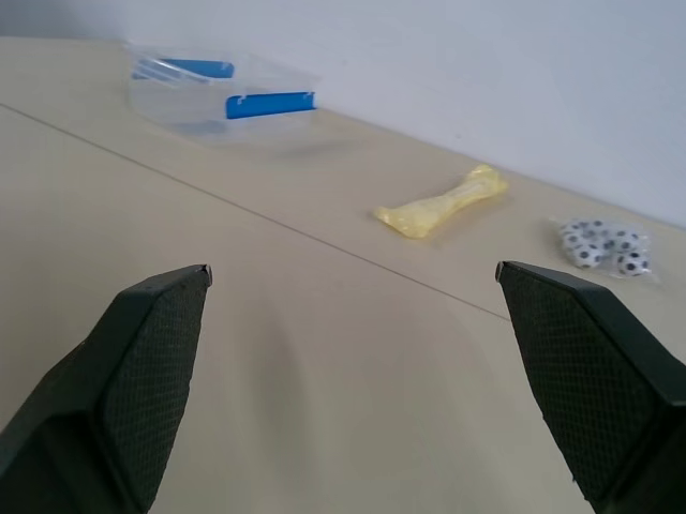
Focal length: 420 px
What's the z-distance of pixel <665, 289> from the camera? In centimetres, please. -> Around 37.3 centimetres.
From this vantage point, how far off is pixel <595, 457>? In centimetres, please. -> Around 6.7 centimetres.
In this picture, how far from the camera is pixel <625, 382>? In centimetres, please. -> Around 6.1 centimetres.
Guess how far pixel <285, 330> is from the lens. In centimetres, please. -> Around 22.2 centimetres.
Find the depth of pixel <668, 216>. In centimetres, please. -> Around 55.9 centimetres.
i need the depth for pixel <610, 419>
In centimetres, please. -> Around 6.4 centimetres.
